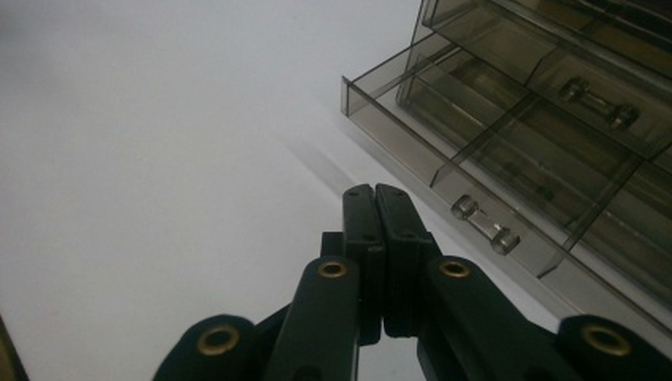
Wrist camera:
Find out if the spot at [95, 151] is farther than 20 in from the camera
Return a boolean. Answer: False
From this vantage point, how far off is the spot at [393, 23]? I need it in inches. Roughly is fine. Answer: 14
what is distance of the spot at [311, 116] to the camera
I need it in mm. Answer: 271
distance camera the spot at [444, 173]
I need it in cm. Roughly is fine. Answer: 18
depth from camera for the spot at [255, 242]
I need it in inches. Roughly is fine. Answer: 8
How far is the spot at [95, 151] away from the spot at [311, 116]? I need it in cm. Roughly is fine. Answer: 15
